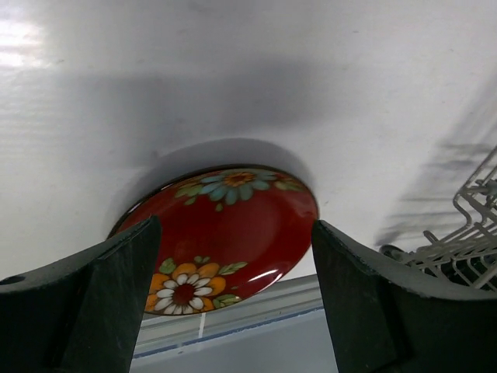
0.06 m forward along the gripper axis — would that still leave it short of the plate at pixel <233, 224>?
[A] Yes [B] No
Answer: [B] No
Which direction and how far sideways to align the fingertips with the plate at pixel <233, 224>?
Answer: left: 0.005 m
